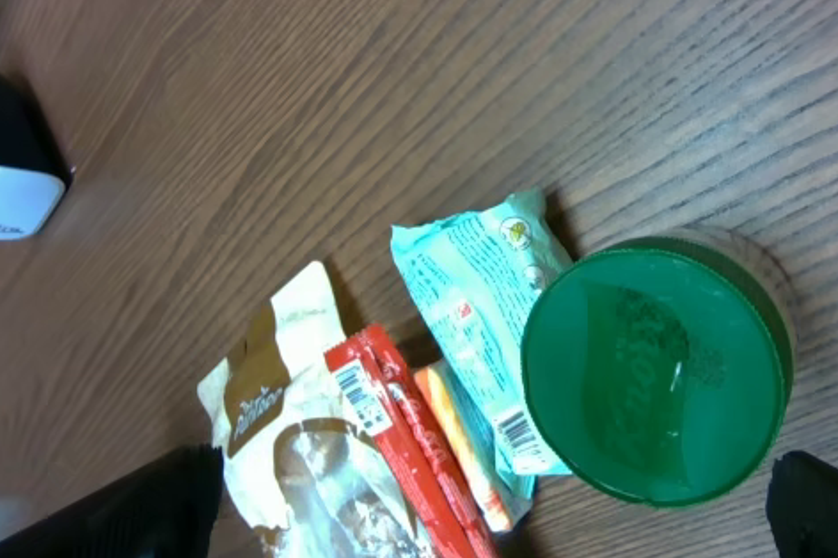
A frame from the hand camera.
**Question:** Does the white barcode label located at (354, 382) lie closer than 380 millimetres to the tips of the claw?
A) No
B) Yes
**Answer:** B)

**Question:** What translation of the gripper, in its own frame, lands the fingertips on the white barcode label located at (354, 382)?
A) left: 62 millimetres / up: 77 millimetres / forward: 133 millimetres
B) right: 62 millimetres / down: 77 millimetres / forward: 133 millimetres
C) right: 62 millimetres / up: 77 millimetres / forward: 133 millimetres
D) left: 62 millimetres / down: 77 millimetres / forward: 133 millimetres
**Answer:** D)

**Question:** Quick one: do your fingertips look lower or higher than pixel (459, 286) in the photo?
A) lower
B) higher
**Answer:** A)

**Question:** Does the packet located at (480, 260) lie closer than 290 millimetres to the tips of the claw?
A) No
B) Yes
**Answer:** B)

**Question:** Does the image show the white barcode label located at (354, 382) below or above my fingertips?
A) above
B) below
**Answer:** A)

